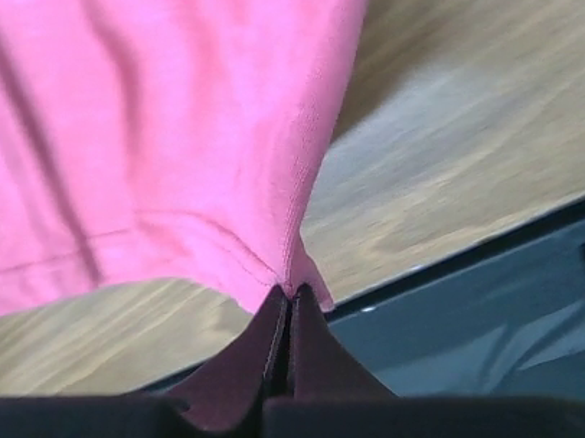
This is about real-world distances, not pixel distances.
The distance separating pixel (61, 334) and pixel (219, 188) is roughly 19.1 centimetres.
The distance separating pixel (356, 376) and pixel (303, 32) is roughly 12.5 centimetres.
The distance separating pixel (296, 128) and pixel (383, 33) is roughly 4.3 centimetres.
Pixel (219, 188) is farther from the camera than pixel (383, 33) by 3.3 centimetres.
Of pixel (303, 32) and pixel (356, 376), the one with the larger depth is pixel (303, 32).
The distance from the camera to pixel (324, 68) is 18.3 centimetres.
